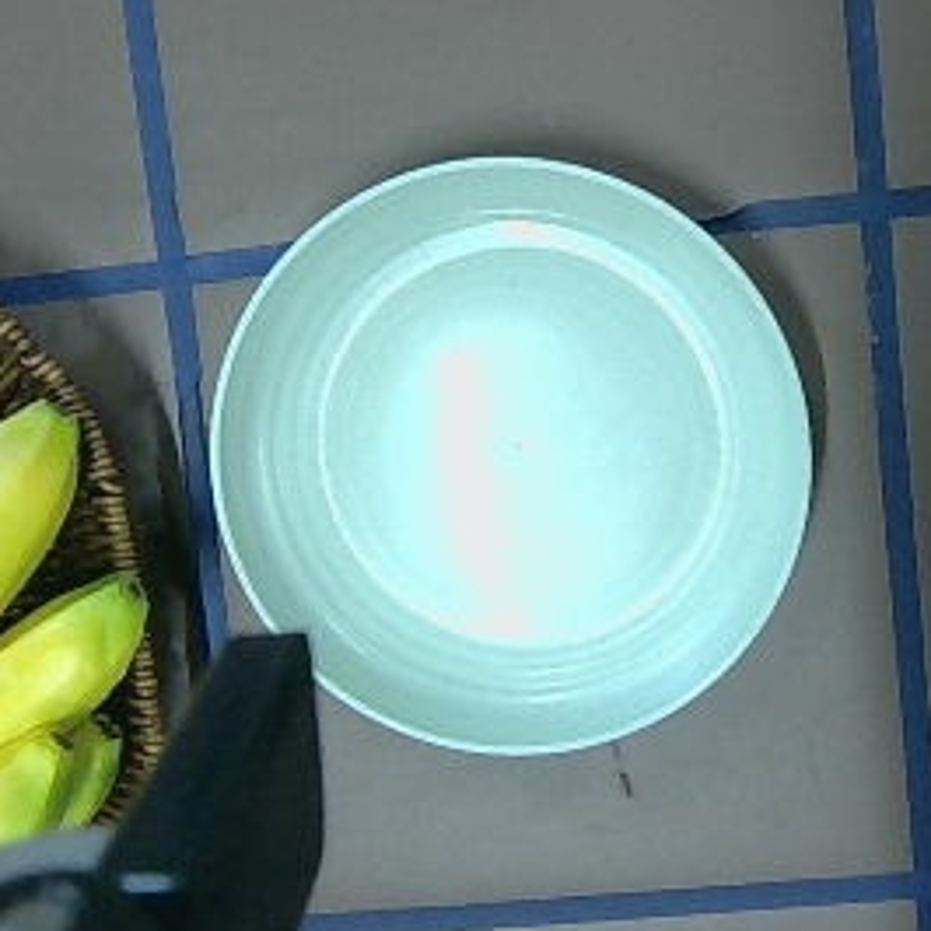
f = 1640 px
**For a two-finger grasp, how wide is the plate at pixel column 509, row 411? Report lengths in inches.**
8 in.

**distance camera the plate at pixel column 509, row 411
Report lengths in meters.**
0.55 m.

